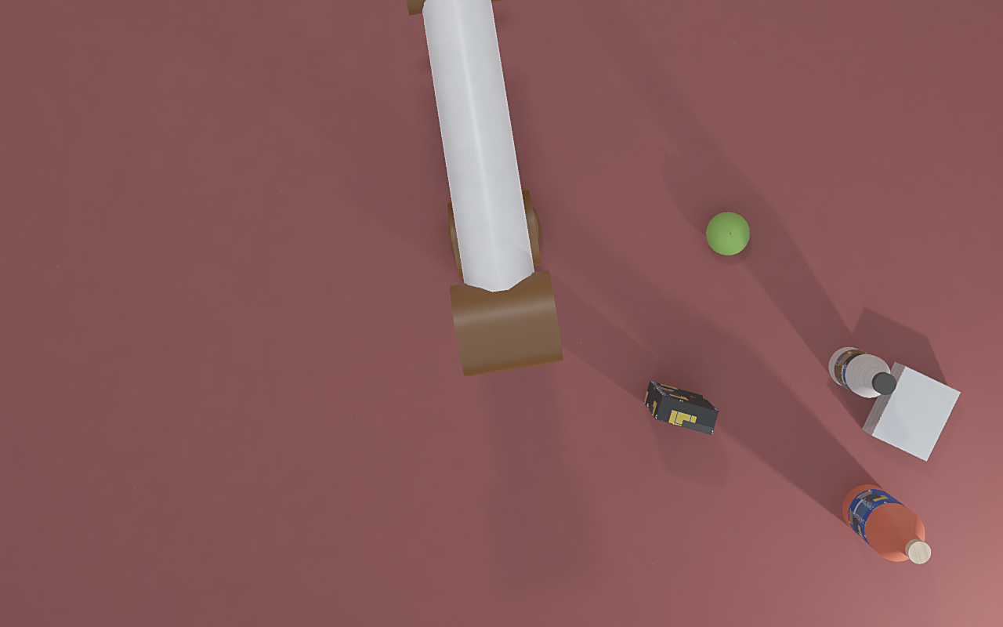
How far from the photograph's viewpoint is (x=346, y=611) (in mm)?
2414

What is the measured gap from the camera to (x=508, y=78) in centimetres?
235.9

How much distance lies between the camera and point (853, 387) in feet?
7.373

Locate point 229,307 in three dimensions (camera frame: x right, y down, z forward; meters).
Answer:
(-0.408, -0.009, 2.382)

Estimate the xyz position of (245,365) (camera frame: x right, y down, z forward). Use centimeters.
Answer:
(-38.6, 7.9, 238.8)

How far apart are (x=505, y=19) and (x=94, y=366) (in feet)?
2.649

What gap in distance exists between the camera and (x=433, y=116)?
7.752ft

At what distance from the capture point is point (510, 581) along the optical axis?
2.411m

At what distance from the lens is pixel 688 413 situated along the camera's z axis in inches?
86.84

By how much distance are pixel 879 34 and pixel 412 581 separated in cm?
108.0

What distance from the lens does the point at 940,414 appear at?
2330 millimetres

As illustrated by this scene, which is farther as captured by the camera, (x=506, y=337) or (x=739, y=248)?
(x=739, y=248)

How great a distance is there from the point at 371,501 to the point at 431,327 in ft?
0.916

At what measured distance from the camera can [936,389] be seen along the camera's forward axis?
7.636ft

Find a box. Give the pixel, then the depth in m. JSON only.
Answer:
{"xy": [911, 412], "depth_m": 2.330}

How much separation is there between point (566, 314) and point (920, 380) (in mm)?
529

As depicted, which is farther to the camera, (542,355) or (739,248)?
(739,248)
